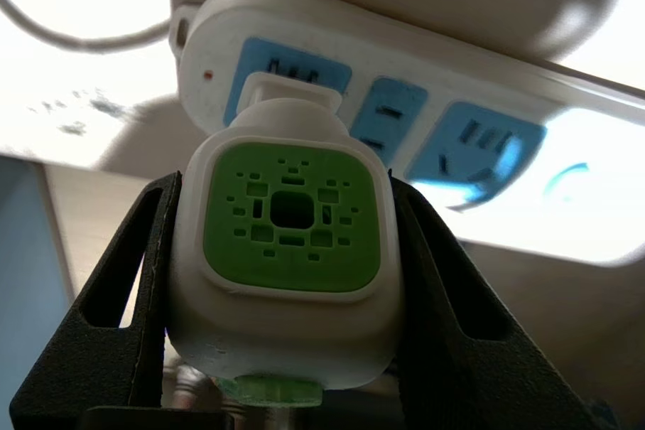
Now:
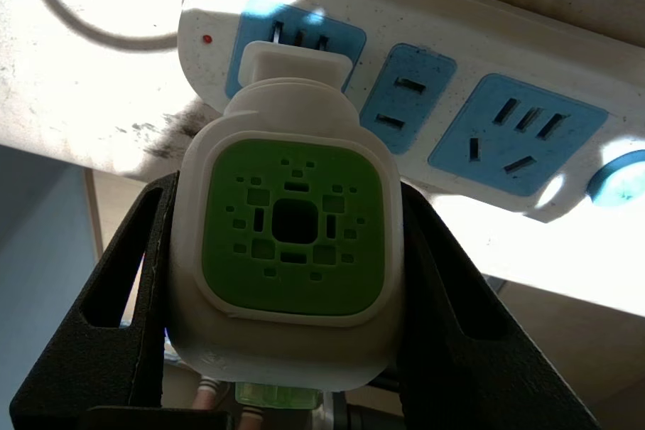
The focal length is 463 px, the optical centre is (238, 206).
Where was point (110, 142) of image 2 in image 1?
[23, 125]
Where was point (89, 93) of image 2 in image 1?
out of view
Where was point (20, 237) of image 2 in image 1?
out of view
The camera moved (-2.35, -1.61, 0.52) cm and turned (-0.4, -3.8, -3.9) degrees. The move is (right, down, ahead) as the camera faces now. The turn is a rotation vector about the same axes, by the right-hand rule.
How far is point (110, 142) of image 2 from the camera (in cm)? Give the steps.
In image 1: (23, 125)
Lens distortion: small
With the camera's turn undone = (23, 125) rotated by (0.4, 3.8, 3.9) degrees = (65, 111)
Parallax in x = 65 - 110 = -45 px
Pixels from centre = 65 - 238 = -173 px
Depth = (focal length * move right - pixels from centre * move ahead) / parallax = (463 * (-2.35) - (-173) * 0.52) / (-45) = (-1088.05 - (-89.96)) / (-45) = -998.09 / (-45) = 22.2 cm
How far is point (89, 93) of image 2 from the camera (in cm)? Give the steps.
In image 1: out of view, so can't triangulate
Depth by eye ~ 19.7 cm
